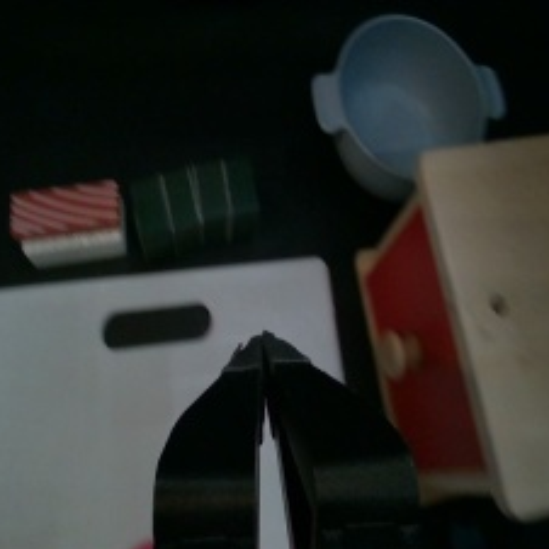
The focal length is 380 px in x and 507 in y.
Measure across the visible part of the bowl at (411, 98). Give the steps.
True size: about 13.2 cm
Opposite edges: (344, 159), (457, 46)
Size in the image = sqrt((457 - 344)^2 + (159 - 46)^2) = 160 px
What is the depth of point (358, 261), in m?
0.313
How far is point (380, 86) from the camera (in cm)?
35.7
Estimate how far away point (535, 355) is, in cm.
18.5
